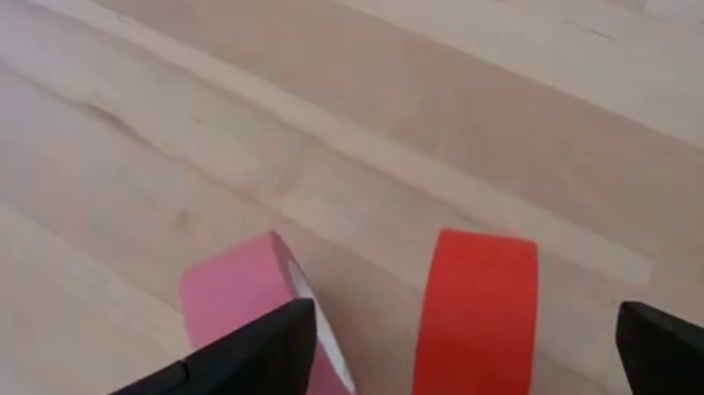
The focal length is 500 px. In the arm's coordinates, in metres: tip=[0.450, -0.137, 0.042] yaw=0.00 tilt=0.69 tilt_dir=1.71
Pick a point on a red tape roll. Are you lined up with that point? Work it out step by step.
Red tape roll: pixel (472, 346)
Spot straight below the gripper: (473, 326)
Offset right in the picture ≈ -0.001 m
Offset up in the picture ≈ -0.005 m
Picture right, in the arm's axes = (cos(yaw), sin(yaw)) = (cos(0.00), sin(0.00)) = (1.000, 0.000)
Picture up, in the arm's axes = (-sin(yaw), cos(yaw)) = (0.000, 1.000)
Move = offset right × picture right + offset up × picture up = -0.001 × (1.000, 0.000) + (-0.005) × (0.000, 1.000) = (-0.001, -0.005) m
New position = tip + move = (0.450, -0.137) + (-0.001, -0.005) = (0.449, -0.142) m
Distance to move = √((-0.001)² + (-0.005)²) = 0.005 m
Lined up (within 0.02 m)? 0.005 < 0.02, so yes
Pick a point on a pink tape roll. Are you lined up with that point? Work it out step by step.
Pink tape roll: pixel (235, 289)
Spot straight below the gripper: (473, 326)
Offset right in the picture ≈ -0.055 m
Offset up in the picture ≈ 0.009 m
Picture right, in the arm's axes = (cos(yaw), sin(yaw)) = (cos(0.00), sin(0.00)) = (1.000, 0.000)
Picture up, in the arm's axes = (-sin(yaw), cos(yaw)) = (0.000, 1.000)
Move = offset right × picture right + offset up × picture up = -0.055 × (1.000, 0.000) + 0.009 × (0.000, 1.000) = (-0.055, 0.009) m
New position = tip + move = (0.450, -0.137) + (-0.055, 0.009) = (0.395, -0.128) m
Distance to move = √((-0.055)² + 0.009²) = 0.056 m
Lined up (within 0.02 m)? 0.056 ≥ 0.02, so no
